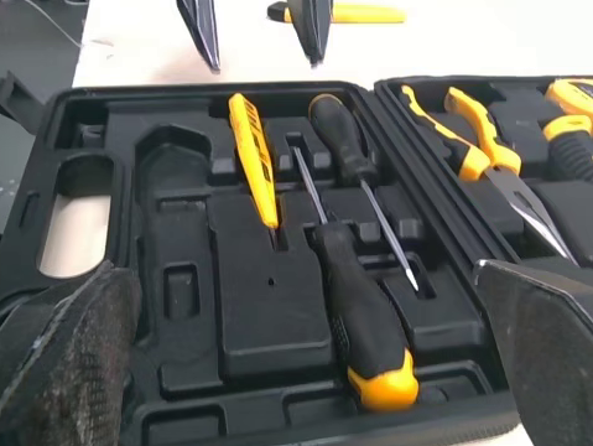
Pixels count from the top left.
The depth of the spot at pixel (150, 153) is 27.0 cm.
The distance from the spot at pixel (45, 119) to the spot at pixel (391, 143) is 19.1 cm.
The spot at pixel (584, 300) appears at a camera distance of 7.1 cm.
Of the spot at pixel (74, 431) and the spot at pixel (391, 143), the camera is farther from the spot at pixel (391, 143).
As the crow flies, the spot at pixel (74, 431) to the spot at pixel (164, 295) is 14.0 cm.
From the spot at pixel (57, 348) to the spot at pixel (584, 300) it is 7.4 cm.
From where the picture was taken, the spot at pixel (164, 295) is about 20.1 cm away.
